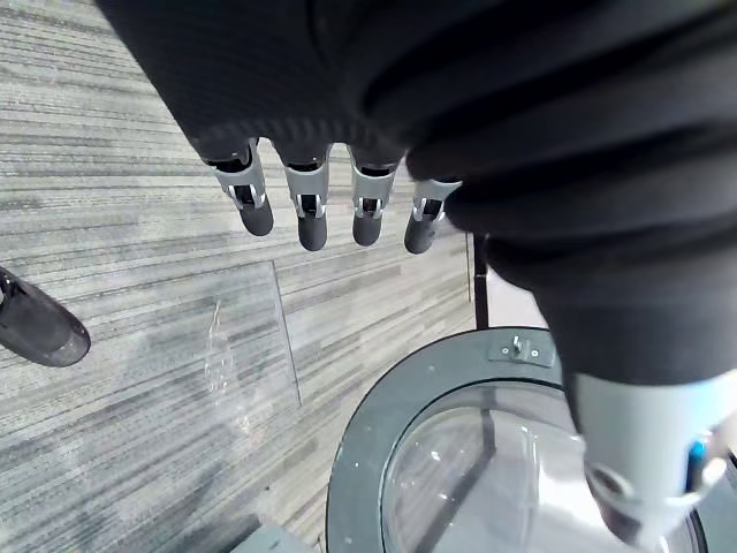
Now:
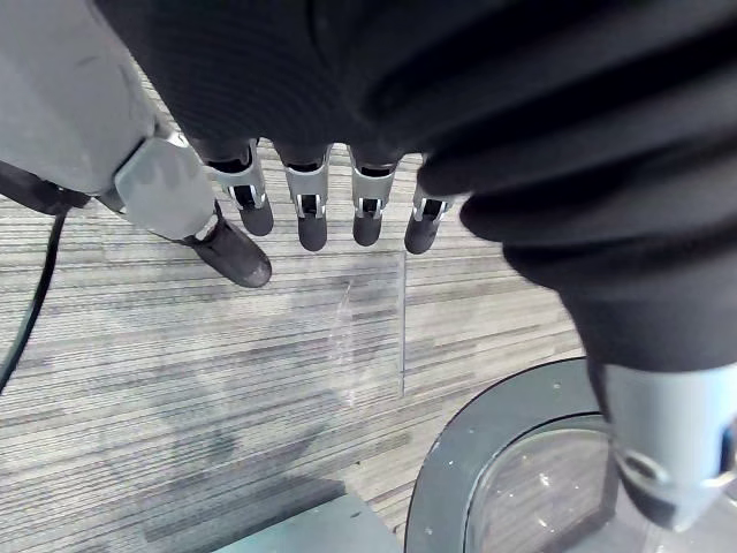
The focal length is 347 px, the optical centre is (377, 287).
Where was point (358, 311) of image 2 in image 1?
[234, 332]
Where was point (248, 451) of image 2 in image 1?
[129, 524]
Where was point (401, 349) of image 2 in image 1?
[289, 359]
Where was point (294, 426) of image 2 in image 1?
[183, 477]
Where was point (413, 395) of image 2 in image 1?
[311, 401]
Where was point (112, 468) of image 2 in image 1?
out of view
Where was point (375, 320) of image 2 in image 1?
[256, 337]
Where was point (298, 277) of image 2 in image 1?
[151, 308]
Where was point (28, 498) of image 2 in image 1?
out of view
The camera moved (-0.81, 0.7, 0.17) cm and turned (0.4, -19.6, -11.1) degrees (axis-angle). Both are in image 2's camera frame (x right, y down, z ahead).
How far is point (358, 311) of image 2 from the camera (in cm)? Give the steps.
Match in image 1: (234, 332)
Lens distortion: small
Corrected for the turn = (234, 332) rotated by (-0.4, 19.6, 11.1) degrees = (354, 316)
Disparity in y = 316 - 311 = 5 px, too small to triangulate
Estimated depth: about 63.4 cm
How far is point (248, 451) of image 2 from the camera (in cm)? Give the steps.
Match in image 1: (129, 524)
Lens distortion: small
Corrected for the turn = (129, 524) rotated by (-0.4, 19.6, 11.1) degrees = (245, 454)
Disparity in x = 245 - 248 = -3 px, too small to triangulate
Estimated depth: about 56.1 cm
